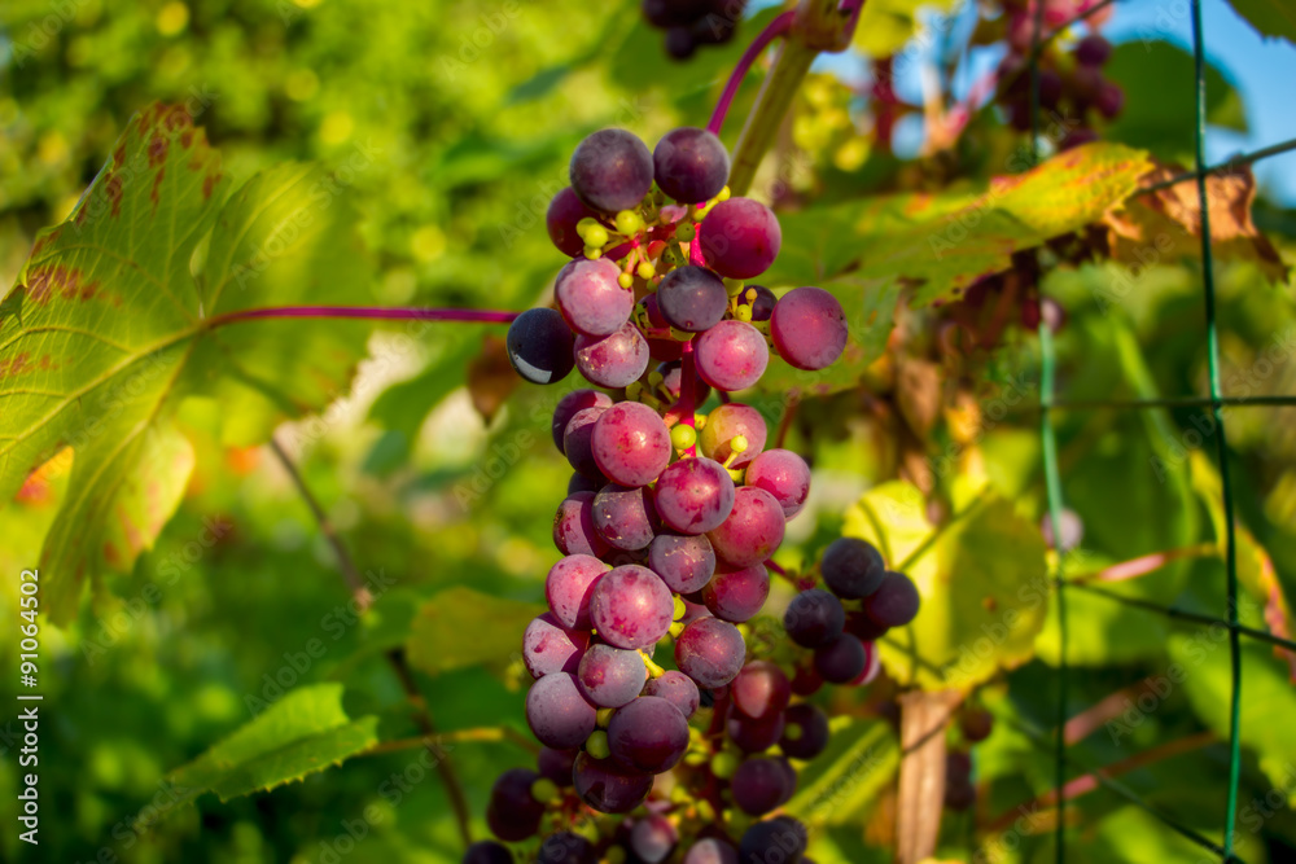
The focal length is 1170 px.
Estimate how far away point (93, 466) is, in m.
0.27
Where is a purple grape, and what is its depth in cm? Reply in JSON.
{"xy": [631, 444], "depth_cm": 17.9}
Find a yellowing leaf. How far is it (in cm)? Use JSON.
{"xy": [957, 586], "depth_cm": 26.5}
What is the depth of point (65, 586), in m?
0.27
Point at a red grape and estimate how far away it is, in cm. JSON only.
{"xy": [809, 328], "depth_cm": 18.6}
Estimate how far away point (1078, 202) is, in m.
0.24
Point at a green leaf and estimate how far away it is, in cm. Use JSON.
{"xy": [957, 224], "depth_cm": 24.5}
